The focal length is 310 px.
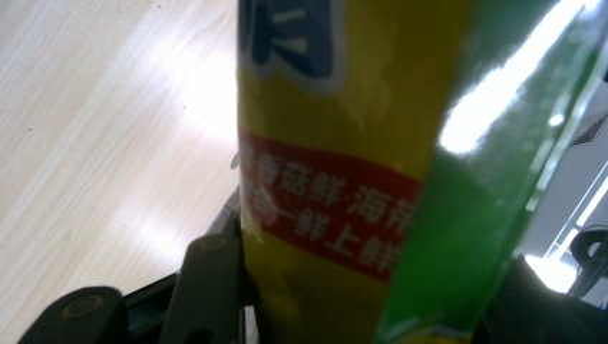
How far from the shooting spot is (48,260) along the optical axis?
0.24 m

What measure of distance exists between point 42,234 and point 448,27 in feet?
0.94

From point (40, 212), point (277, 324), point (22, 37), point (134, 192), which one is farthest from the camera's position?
point (134, 192)

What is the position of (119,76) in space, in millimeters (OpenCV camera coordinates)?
(-121, -62, 203)

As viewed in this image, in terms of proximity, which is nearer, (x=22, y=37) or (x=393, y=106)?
(x=393, y=106)

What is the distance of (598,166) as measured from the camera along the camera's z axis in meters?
2.01

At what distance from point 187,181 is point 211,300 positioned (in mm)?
311

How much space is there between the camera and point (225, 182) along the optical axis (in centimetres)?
43.5

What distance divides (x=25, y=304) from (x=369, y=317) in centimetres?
31.7

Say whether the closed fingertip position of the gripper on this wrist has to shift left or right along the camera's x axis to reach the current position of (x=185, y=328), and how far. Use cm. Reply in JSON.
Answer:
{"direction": "left", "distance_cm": 2.9}

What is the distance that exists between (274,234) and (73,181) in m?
0.22

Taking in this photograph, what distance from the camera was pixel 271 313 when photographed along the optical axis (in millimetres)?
68

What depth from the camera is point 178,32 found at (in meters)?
0.22

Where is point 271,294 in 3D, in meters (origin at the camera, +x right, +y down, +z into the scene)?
(-0.007, 0.026, 0.067)

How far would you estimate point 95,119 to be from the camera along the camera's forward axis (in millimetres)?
206

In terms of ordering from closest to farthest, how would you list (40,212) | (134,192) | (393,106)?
(393,106), (40,212), (134,192)

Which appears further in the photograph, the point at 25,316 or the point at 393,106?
the point at 25,316

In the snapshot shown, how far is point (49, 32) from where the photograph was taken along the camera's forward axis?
15.9cm

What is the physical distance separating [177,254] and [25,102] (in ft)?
1.03

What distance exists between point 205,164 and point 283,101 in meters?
0.33

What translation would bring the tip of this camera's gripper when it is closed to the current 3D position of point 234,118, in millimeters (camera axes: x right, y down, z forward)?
(-87, -67, 240)

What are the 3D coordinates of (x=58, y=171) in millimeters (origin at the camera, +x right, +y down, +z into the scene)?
(-163, 0, 206)

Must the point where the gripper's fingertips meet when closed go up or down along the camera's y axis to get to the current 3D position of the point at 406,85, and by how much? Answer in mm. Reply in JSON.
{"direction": "up", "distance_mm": 19}

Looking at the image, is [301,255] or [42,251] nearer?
[301,255]

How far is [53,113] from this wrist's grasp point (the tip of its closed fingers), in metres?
0.17

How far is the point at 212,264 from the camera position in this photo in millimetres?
70

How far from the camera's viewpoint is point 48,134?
186mm
